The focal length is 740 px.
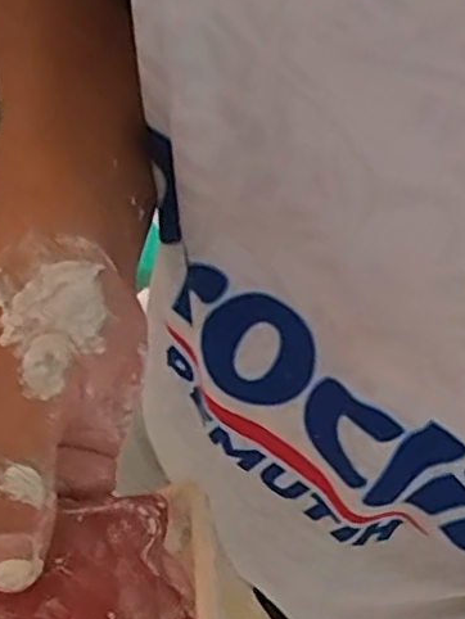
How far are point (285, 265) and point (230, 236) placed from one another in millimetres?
25

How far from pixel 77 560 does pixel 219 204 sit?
140mm

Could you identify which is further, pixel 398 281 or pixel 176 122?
pixel 176 122

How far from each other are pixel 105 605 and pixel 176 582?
0.087 feet

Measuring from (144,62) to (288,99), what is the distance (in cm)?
8.5

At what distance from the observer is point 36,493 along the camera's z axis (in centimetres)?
20.4

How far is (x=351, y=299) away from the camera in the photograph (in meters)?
0.266

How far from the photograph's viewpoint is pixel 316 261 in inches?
10.54

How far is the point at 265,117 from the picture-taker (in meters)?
0.252

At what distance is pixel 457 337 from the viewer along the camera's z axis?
233 millimetres

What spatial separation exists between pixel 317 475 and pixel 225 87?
0.169 m

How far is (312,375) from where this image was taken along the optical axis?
0.313m

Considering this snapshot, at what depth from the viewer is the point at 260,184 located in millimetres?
268

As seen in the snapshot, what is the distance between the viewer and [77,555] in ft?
0.721

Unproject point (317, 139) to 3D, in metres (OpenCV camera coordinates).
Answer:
(0.025, -0.048, 0.239)

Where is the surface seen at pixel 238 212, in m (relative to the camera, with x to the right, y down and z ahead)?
(0.002, -0.032, 0.283)

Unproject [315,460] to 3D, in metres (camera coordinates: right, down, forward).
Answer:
(0.038, 0.069, 0.331)

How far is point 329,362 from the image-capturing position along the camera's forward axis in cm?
29.9

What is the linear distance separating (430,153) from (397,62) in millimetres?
24
